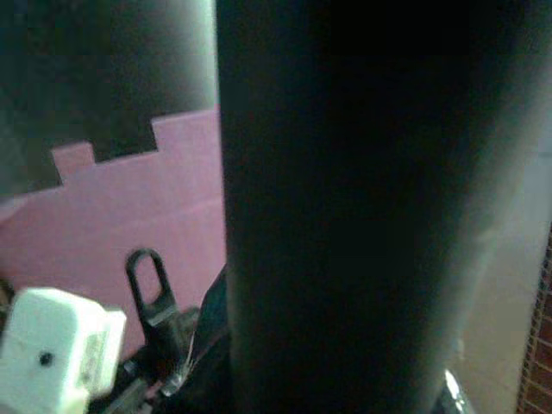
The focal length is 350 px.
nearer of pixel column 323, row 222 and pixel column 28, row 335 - Pixel column 323, row 222
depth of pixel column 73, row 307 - 13.6cm
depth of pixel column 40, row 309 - 13.7cm
